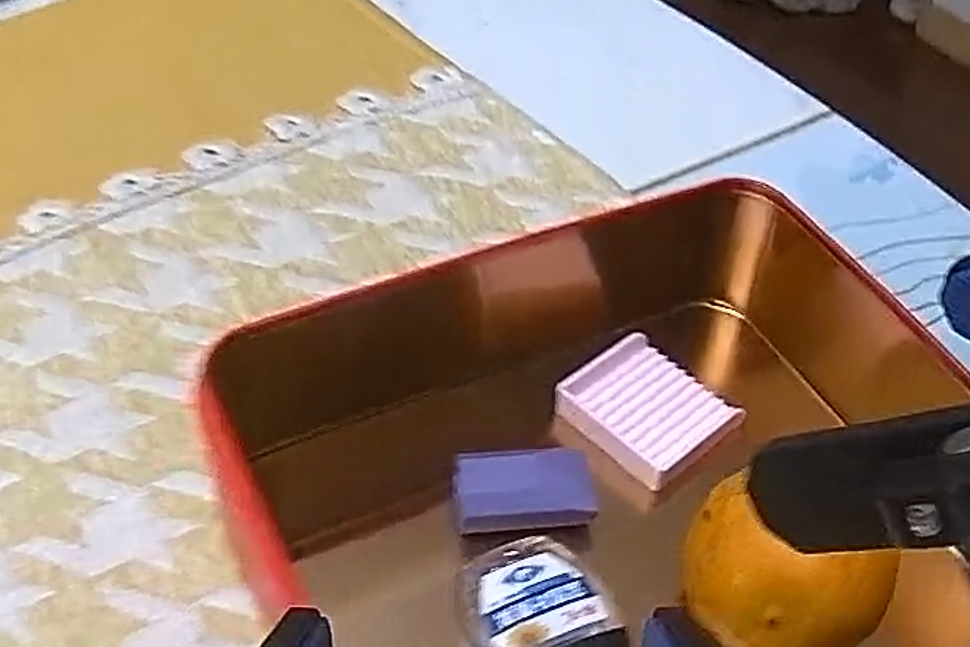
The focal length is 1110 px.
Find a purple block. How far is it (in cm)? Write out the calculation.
Position in the image: (523, 491)
Opposite edges: (451, 498), (596, 488)
Size in pixels = √((596 − 451)² + (498 − 488)²) = 145 px
True size ≈ 3.9 cm
Depth = focal length × true size ÷ size in pixels = 1110 × 3.9 ÷ 145 = 29.9 cm
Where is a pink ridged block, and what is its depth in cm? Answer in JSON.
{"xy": [648, 409], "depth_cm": 32.7}
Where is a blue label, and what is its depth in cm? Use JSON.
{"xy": [545, 643], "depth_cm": 25.9}
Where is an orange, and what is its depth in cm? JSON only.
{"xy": [793, 591], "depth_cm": 24.2}
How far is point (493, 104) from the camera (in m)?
0.455
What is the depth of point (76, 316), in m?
0.358
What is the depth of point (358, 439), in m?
0.317
